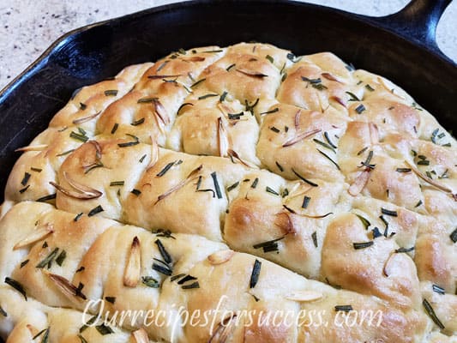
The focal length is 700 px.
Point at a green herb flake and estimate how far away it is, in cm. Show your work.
Position in the image: (432, 314)
Endpoints: (423, 299), (442, 329)
Span in the image = sqrt((442 - 423)^2 + (329 - 299)^2) = 36 px
True span: about 1.6 cm
Distance = focal length * true span / span in the image = 700 * 1.6 / 36 = 31.1 cm
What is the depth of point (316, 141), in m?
0.361
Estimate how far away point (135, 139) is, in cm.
38.1
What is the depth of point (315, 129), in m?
0.367
